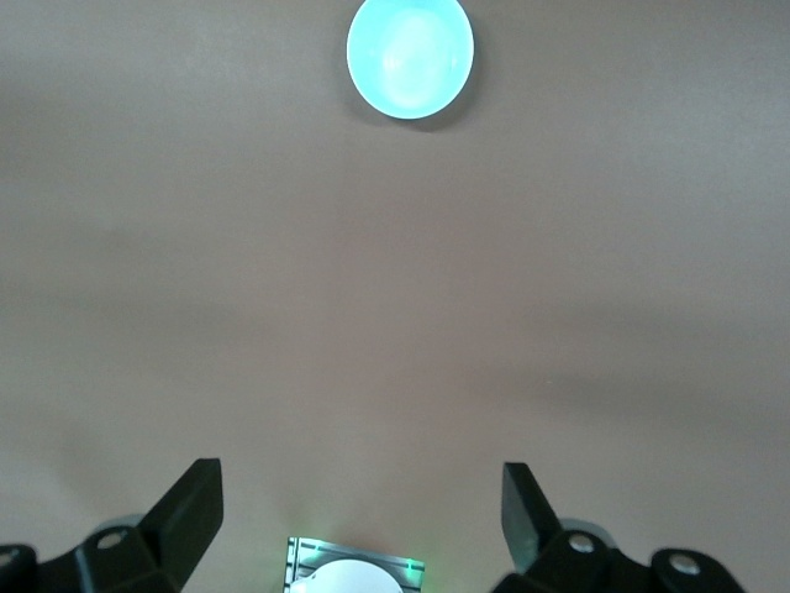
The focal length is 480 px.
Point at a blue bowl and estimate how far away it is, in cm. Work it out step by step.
Position in the image: (410, 54)
Opposite edges: (347, 59), (472, 59)
Span in pixels = 472 - 347 = 125 px
Actual span ≈ 12.0 cm
Distance = focal length × actual span / span in pixels = 480 × 12.0 / 125 = 46.1 cm
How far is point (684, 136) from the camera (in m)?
0.484
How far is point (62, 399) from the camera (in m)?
0.647
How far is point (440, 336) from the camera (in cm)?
56.9
